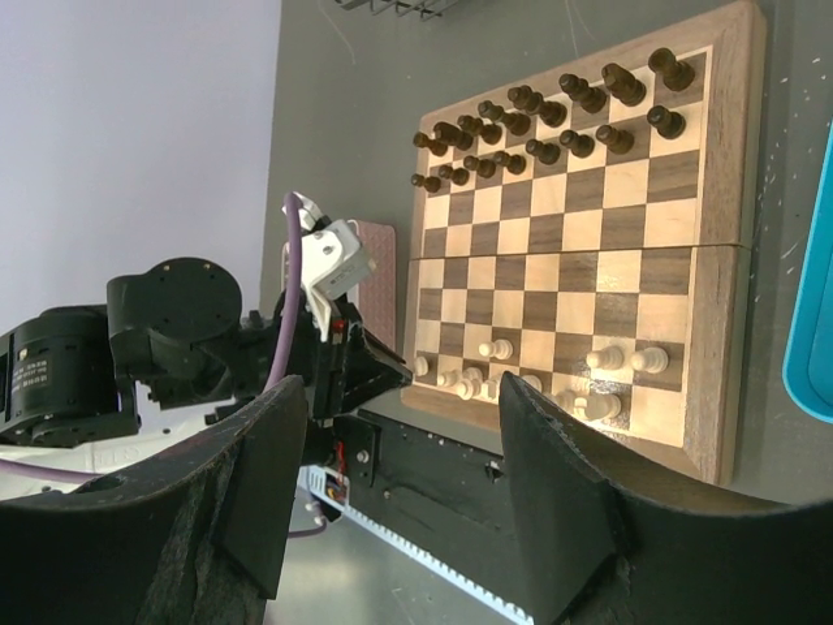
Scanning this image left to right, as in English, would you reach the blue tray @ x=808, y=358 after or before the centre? after
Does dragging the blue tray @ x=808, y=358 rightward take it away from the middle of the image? yes
